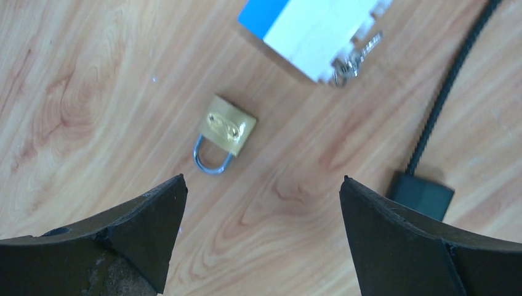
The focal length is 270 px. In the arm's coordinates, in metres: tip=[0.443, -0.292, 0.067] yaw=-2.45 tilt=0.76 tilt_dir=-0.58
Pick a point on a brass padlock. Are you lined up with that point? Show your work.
Brass padlock: at (227, 124)
Spot straight below the gripper: (281, 163)
Gap right in the picture ≈ -0.036 m
Gap up in the picture ≈ 0.029 m
Picture right, in the arm's axes = (cos(yaw), sin(yaw)) = (cos(-2.45), sin(-2.45)) = (-0.770, -0.638)
Picture up, in the arm's axes = (-sin(yaw), cos(yaw)) = (0.638, -0.770)
Move = gap right · picture right + gap up · picture up = -0.036 · (-0.770, -0.638) + 0.029 · (0.638, -0.770) = (0.046, 0.001) m
New position = tip + move = (0.443, -0.292) + (0.046, 0.001) = (0.489, -0.291) m
Distance to move = √(0.046² + 0.001²) = 0.046 m
Lined up (within 0.02 m)? 0.046 ≥ 0.02, so no
